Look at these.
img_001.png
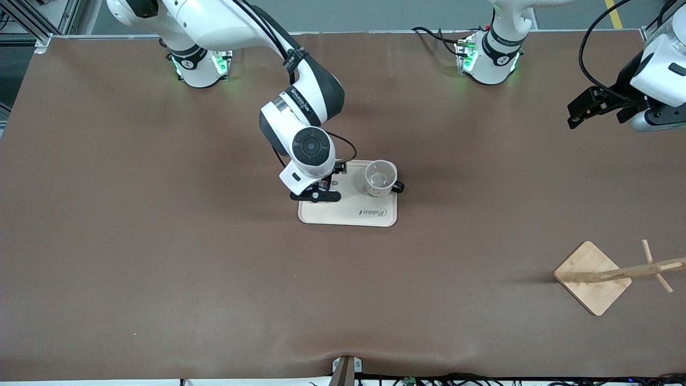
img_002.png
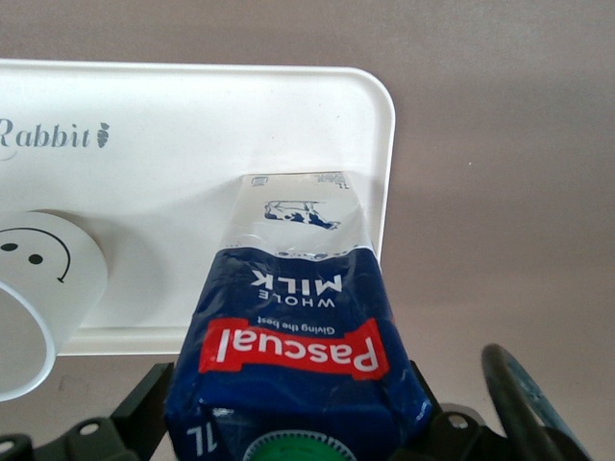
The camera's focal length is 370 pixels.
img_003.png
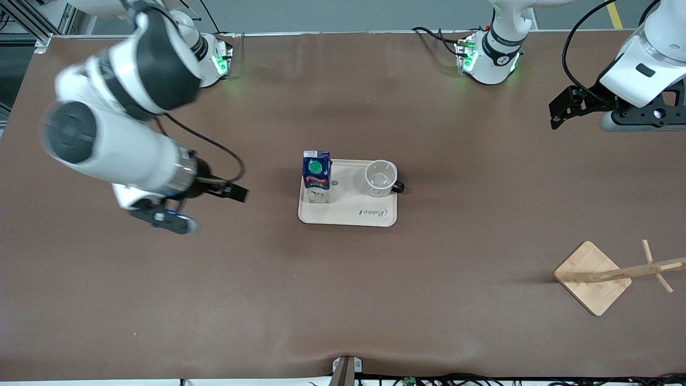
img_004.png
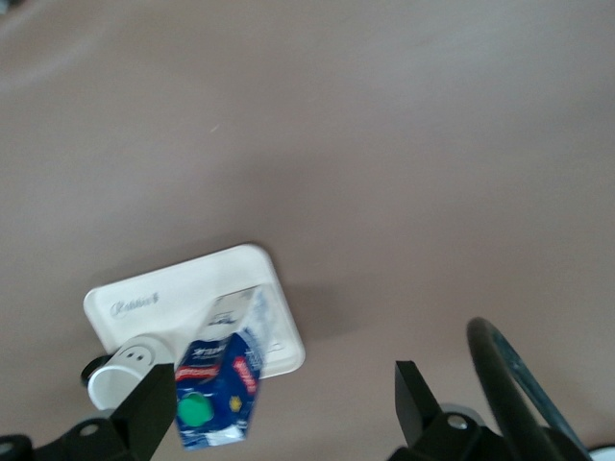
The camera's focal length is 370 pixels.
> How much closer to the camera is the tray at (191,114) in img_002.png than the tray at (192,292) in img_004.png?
12.7 inches
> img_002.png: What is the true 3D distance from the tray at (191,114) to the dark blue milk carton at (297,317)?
6.8 inches
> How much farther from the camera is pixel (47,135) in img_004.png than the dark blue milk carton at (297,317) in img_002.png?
15.1 inches
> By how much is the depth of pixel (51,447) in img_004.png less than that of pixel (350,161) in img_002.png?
6.2 inches
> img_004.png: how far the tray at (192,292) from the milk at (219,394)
8.8 inches
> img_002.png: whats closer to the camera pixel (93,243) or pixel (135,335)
pixel (93,243)
